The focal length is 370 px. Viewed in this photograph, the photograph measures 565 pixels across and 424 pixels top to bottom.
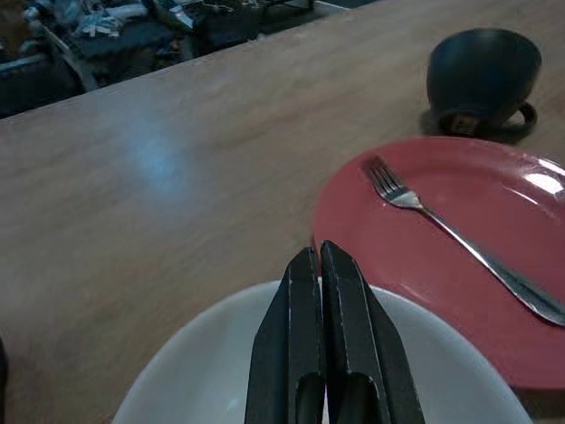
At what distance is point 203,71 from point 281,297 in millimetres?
440

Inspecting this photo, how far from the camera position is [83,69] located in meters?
1.36

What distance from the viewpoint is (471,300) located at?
0.654ft

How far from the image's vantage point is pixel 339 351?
71 millimetres

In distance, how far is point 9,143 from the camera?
0.38 meters

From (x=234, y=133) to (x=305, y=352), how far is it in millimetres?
305

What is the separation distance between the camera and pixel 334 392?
0.07m

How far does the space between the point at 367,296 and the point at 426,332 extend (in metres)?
0.09

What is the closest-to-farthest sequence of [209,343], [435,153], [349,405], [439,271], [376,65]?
[349,405] → [209,343] → [439,271] → [435,153] → [376,65]

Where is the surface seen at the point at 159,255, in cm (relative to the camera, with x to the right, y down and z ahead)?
(-8.0, 2.8, 24.6)

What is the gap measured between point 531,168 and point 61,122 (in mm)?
437

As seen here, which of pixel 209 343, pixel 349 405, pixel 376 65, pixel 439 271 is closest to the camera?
pixel 349 405

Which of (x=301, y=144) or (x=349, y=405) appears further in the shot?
(x=301, y=144)

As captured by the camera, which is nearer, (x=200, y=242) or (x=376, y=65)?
(x=200, y=242)

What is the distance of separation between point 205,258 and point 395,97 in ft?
0.85

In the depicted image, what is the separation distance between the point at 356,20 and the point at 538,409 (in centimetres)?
55.6

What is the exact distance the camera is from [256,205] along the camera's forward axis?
0.890ft

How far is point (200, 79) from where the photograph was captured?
1.467 feet

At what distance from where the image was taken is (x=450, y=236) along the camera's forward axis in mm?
232

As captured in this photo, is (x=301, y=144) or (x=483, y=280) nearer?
(x=483, y=280)

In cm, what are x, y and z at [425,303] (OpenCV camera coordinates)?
(7.7, 4.9, 20.0)

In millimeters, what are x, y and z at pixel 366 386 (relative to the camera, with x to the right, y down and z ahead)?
(15, 31, 67)

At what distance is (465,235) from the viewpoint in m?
0.23
